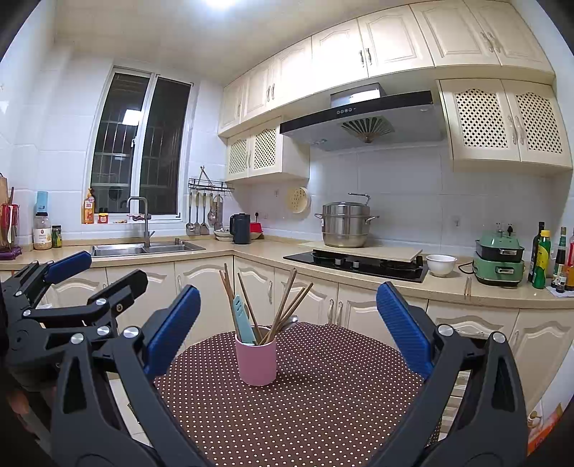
What is the distance between the camera and the surface at (175,327), in meters?
Answer:
Depth: 0.08m.
Depth reading at the surface at (255,92), in meters?
Answer:
Depth: 1.55m.
Is the surface at (209,209) nearer to the point the photo was taken from than the surface at (362,201)? True or false?
Answer:
false
